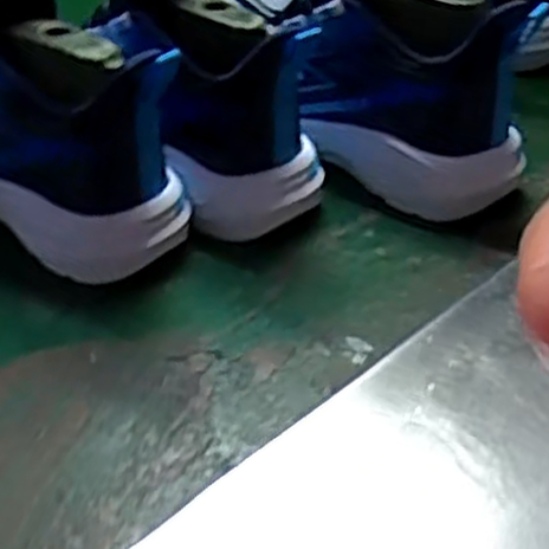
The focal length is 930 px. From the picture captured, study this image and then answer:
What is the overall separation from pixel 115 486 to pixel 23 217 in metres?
0.171

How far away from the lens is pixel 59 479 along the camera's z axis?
0.352m

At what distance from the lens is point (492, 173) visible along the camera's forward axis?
493mm

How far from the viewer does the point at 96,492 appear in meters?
0.346

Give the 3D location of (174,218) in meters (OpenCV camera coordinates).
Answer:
(-0.049, -0.028, 0.455)

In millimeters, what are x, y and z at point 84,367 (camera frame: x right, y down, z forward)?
(-83, 41, 407)

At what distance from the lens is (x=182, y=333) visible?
1.391 ft

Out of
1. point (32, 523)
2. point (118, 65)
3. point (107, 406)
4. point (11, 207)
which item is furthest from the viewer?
point (11, 207)

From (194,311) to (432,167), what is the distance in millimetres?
151

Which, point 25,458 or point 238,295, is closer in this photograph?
point 25,458

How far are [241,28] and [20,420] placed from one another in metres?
0.215

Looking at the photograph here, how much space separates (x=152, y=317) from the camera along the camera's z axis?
0.434m

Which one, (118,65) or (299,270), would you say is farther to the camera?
(299,270)

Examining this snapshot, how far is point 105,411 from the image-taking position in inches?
15.13

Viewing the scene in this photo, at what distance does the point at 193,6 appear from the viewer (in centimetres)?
47.2

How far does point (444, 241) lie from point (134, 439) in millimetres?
204

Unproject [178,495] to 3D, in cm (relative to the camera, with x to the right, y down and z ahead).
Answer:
(-3.6, 8.2, 34.4)

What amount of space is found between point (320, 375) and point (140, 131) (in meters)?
0.143

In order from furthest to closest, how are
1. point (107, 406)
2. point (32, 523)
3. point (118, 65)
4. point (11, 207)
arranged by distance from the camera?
1. point (11, 207)
2. point (118, 65)
3. point (107, 406)
4. point (32, 523)

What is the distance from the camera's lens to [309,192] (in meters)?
0.490

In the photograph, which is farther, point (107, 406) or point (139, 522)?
point (107, 406)

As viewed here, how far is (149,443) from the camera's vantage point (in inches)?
14.44

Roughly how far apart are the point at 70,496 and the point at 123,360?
8.0 centimetres
